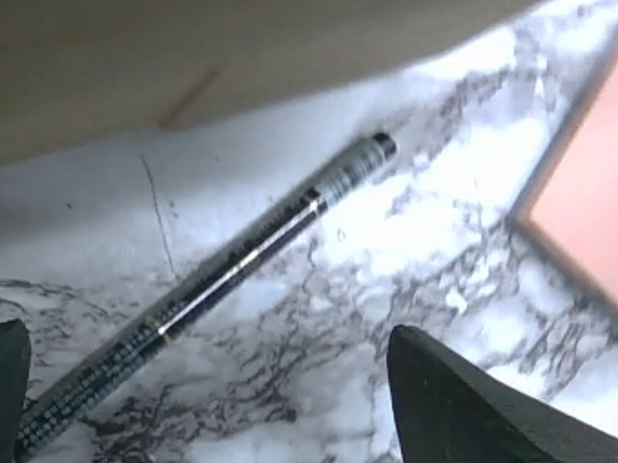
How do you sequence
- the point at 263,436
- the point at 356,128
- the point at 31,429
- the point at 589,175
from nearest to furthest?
the point at 31,429, the point at 263,436, the point at 356,128, the point at 589,175

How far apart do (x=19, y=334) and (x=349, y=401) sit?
107 millimetres

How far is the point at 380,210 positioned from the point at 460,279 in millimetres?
36

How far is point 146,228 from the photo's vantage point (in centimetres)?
19.6

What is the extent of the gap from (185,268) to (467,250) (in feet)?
0.32

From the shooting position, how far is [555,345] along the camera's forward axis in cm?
25.3

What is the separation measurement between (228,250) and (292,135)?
0.04m

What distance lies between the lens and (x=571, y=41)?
0.28m

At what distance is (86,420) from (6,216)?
2.27 inches

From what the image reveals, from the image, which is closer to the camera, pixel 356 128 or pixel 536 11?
pixel 356 128

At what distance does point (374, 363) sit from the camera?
0.727 ft

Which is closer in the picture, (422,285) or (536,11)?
(422,285)

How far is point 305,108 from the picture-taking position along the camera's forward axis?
0.733ft

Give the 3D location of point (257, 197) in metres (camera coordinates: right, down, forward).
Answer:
(-0.015, -0.010, 0.212)

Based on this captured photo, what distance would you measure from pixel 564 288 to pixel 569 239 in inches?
0.84

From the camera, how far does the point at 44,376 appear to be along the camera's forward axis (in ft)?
0.59

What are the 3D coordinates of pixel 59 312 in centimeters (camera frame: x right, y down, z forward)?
(-6.6, 2.1, 18.3)

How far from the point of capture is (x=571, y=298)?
0.848 ft

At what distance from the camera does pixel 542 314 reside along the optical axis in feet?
0.83

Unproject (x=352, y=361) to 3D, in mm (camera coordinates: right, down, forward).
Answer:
(13, 40, 219)

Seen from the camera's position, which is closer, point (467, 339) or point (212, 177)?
point (212, 177)

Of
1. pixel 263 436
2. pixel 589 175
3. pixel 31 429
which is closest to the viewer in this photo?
pixel 31 429

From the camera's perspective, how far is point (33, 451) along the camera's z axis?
169 millimetres
